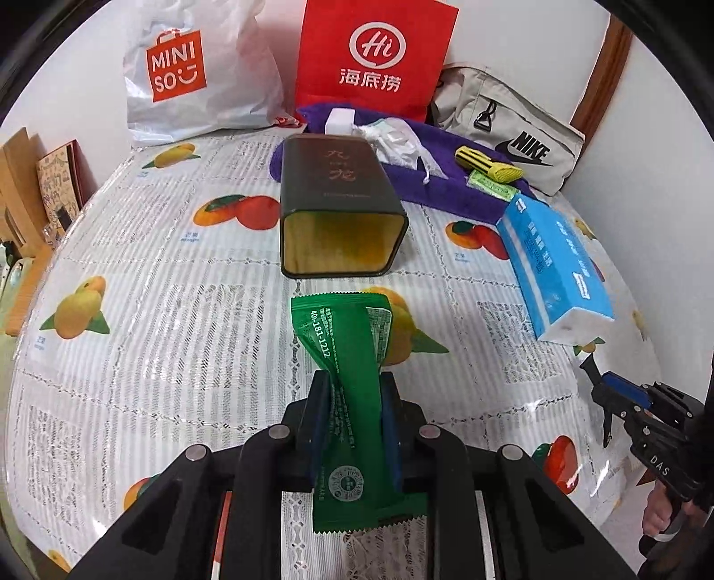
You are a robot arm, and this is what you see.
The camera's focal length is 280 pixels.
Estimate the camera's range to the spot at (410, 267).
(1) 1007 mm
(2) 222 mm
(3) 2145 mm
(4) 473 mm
2
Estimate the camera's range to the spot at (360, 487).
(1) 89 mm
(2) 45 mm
1
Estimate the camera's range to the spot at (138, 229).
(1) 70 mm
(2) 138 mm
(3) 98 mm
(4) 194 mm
4
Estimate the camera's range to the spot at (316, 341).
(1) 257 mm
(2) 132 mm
2
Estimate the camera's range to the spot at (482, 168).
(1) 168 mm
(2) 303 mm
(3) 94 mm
2
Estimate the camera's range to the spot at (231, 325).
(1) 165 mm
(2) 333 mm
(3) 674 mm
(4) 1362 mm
1
